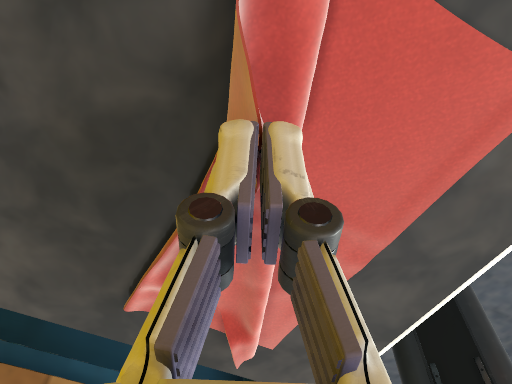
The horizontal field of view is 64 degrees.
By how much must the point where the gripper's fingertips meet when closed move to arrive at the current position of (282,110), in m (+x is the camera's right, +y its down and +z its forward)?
(0.013, -0.038, 0.084)

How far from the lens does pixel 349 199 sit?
0.274m

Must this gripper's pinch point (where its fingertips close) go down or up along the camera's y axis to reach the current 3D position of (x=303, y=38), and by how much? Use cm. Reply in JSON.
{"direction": "up", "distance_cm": 6.7}

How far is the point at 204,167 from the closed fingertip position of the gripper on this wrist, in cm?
13.1

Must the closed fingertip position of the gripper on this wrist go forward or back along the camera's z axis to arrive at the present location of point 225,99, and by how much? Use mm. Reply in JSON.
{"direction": "forward", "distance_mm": 98}

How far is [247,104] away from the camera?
0.548 feet

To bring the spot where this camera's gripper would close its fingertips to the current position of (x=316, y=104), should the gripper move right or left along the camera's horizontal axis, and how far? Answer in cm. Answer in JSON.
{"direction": "right", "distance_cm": 3.4}

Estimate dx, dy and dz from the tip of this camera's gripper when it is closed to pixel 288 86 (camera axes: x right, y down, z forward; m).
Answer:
(0.016, -0.048, 0.074)

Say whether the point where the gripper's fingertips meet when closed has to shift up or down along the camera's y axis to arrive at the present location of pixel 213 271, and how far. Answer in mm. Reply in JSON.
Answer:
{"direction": "down", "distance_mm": 25}

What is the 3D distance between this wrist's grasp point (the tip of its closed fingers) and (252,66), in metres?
0.091

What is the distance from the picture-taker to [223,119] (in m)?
0.242

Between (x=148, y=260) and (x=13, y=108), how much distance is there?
0.458ft

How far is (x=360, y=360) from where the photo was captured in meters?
0.076

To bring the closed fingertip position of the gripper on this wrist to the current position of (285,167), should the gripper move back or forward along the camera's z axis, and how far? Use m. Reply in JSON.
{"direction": "back", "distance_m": 0.019}

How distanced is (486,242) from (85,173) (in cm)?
28.6

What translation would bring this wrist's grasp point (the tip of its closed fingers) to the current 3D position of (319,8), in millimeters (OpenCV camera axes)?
(29, -79, 52)

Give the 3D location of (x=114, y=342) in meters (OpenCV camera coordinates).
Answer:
(-0.248, 0.263, 0.711)

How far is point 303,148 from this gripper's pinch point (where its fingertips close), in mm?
120

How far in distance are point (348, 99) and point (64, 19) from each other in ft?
0.516

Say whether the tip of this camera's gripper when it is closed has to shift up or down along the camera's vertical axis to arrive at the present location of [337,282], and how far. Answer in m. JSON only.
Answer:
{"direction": "down", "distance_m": 0.026}
